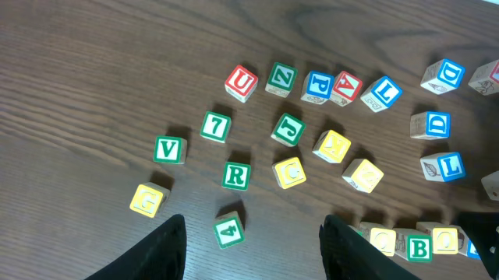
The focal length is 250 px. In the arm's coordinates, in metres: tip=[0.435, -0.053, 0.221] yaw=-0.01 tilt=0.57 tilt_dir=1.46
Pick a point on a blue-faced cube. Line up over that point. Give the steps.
Blue-faced cube: pixel (444, 74)
Spot straight below the gripper: (239, 189)
Offset right in the picture ≈ 0.255 m
Offset up in the picture ≈ 0.143 m
Picture right, in the arm's axes = (cos(yaw), sin(yaw)) = (cos(-0.01), sin(-0.01)) = (1.000, -0.010)
Picture up, in the arm's axes = (-sin(yaw), cos(yaw)) = (0.010, 1.000)
Move = offset right × picture right + offset up × picture up = 0.255 × (1.000, -0.010) + 0.143 × (0.010, 1.000) = (0.256, 0.140) m
Target = tip + move = (0.435, -0.053) + (0.256, 0.140) = (0.691, 0.087) m
Length of the move = √(0.256² + 0.140²) = 0.292 m
Lined up before the move (within 0.02 m)? 0.292 ≥ 0.02, so no
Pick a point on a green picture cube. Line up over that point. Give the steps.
Green picture cube: pixel (217, 121)
Spot straight below the gripper: (239, 189)
Offset right in the picture ≈ -0.027 m
Offset up in the picture ≈ 0.077 m
Picture right, in the arm's axes = (cos(yaw), sin(yaw)) = (cos(-0.01), sin(-0.01)) = (1.000, -0.010)
Picture up, in the arm's axes = (-sin(yaw), cos(yaw)) = (0.010, 1.000)
Move = offset right × picture right + offset up × picture up = -0.027 × (1.000, -0.010) + 0.077 × (0.010, 1.000) = (-0.026, 0.077) m
Target = tip + move = (0.435, -0.053) + (-0.026, 0.077) = (0.409, 0.024) m
Length of the move = √((-0.026)² + 0.077²) = 0.081 m
Lined up before the move (within 0.02 m)? 0.081 ≥ 0.02, so no
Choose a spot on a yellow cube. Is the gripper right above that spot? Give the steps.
Yellow cube: pixel (288, 169)
Spot straight below the gripper: (239, 189)
Offset right in the picture ≈ 0.058 m
Offset up in the picture ≈ 0.022 m
Picture right, in the arm's axes = (cos(yaw), sin(yaw)) = (cos(-0.01), sin(-0.01)) = (1.000, -0.010)
Picture up, in the arm's axes = (-sin(yaw), cos(yaw)) = (0.010, 1.000)
Move = offset right × picture right + offset up × picture up = 0.058 × (1.000, -0.010) + 0.022 × (0.010, 1.000) = (0.058, 0.021) m
Target = tip + move = (0.435, -0.053) + (0.058, 0.021) = (0.493, -0.032) m
Length of the move = √(0.058² + 0.021²) = 0.062 m
Lined up (within 0.02 m)? 0.062 ≥ 0.02, so no
